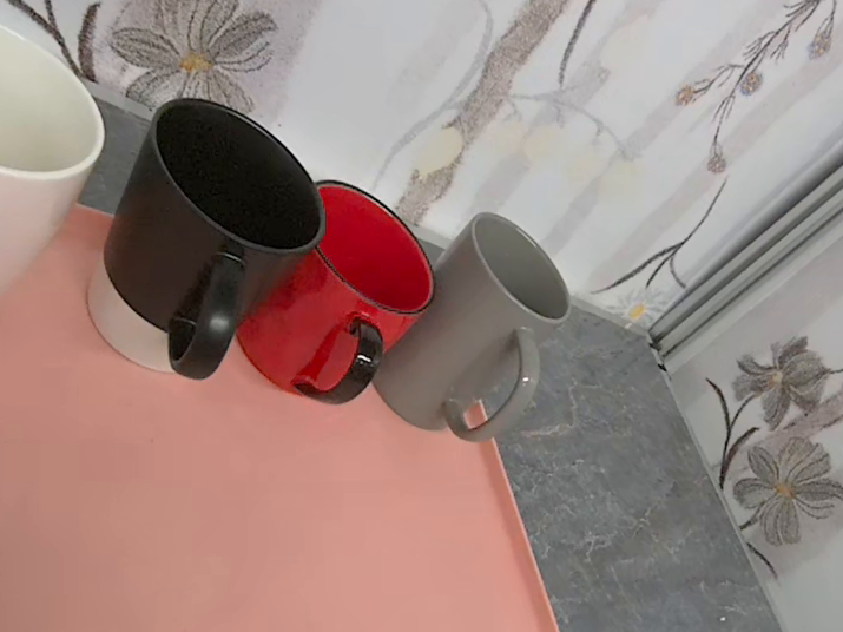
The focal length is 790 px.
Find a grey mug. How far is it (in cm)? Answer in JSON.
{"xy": [469, 310], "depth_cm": 45.5}
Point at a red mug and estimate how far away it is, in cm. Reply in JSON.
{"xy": [336, 315], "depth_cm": 40.6}
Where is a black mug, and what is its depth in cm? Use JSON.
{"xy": [242, 192], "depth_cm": 40.4}
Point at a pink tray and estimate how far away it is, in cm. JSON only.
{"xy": [77, 570], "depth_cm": 32.0}
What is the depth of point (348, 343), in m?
0.41
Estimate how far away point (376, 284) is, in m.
0.48
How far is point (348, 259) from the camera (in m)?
0.47
